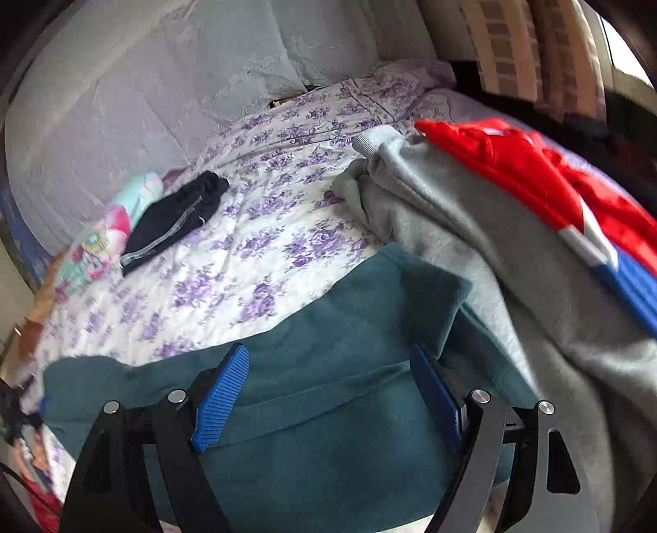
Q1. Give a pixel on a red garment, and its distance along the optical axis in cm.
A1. (534,172), 12 cm

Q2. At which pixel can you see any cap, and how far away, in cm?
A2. I don't see any cap in this image.

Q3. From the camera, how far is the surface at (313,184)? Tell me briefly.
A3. The surface at (313,184) sits 37 cm from the camera.

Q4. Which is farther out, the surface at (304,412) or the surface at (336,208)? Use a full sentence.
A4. Out of the surface at (304,412) and the surface at (336,208), the one further from the camera is the surface at (336,208).

